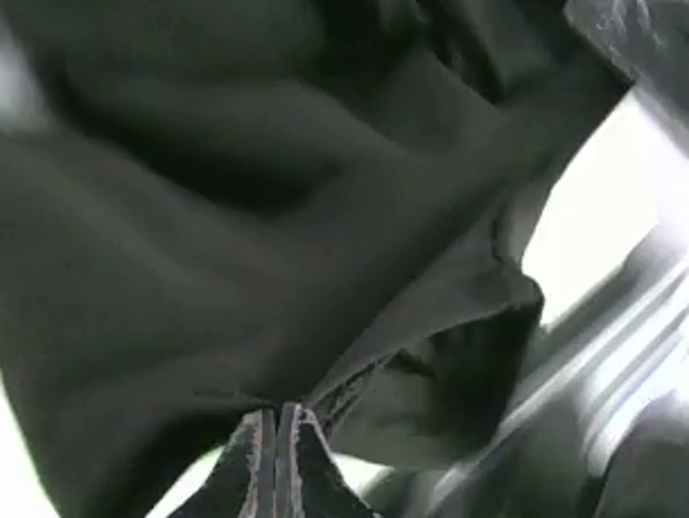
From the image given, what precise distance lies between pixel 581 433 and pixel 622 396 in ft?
0.26

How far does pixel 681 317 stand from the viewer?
0.79 metres

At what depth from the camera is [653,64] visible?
0.32 meters

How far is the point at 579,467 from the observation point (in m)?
0.55

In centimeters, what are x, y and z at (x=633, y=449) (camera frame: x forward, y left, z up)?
(51.2, -16.5, -10.9)

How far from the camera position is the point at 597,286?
2.261 feet

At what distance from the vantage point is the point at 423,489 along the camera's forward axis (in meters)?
0.52

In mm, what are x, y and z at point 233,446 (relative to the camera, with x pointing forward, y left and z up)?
(124, 16, -27)

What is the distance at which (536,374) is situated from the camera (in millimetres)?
619

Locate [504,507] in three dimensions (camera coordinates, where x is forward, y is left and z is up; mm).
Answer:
(561, -102, -158)

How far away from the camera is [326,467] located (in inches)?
4.57

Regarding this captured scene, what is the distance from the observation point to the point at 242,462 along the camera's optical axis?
11.6 centimetres

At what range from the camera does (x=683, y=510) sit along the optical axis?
48.1 centimetres
